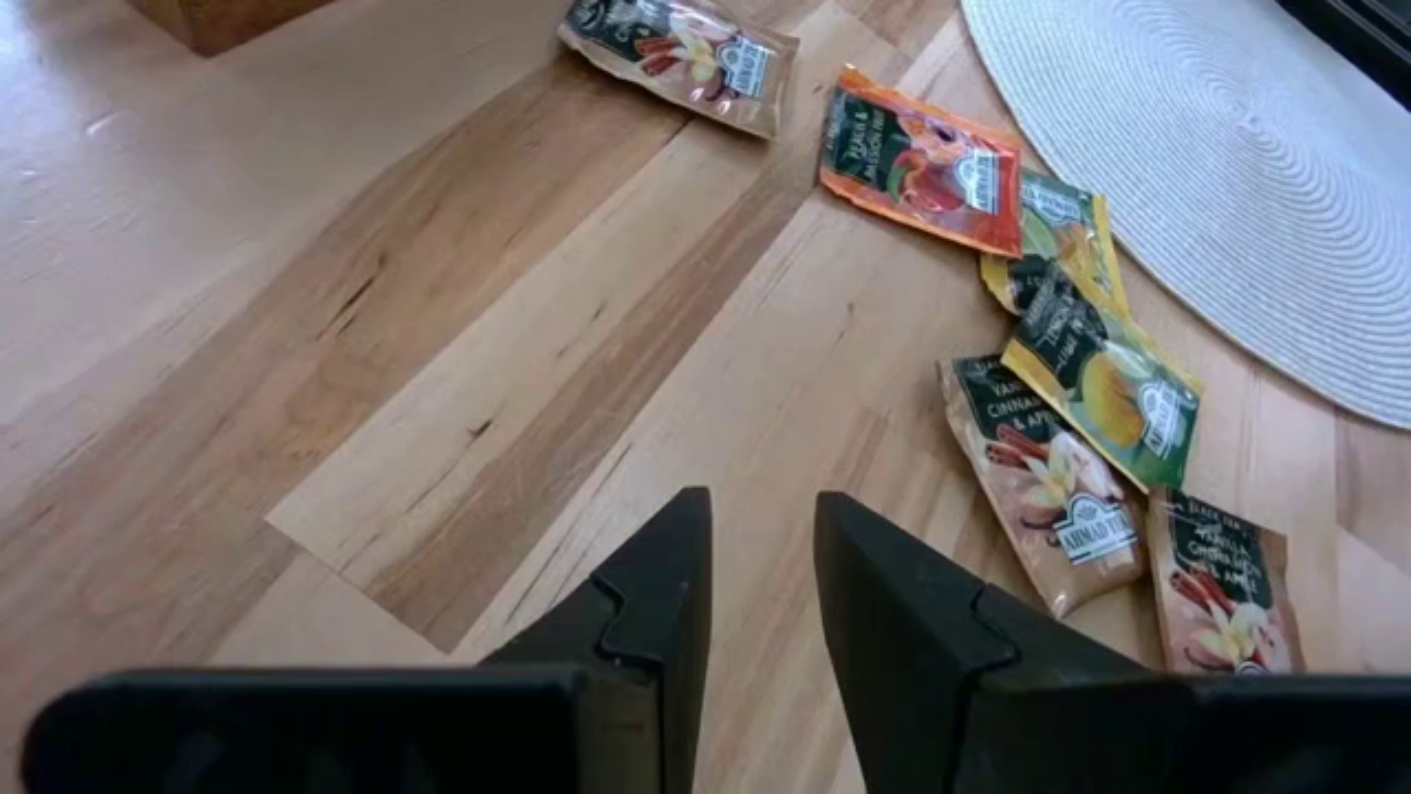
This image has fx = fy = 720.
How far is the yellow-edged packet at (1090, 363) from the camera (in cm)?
23.9
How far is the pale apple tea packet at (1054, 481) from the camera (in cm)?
20.2
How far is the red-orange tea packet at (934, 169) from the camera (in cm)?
25.9
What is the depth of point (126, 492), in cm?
12.8
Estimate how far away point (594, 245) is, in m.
0.191
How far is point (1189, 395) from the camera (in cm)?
24.7
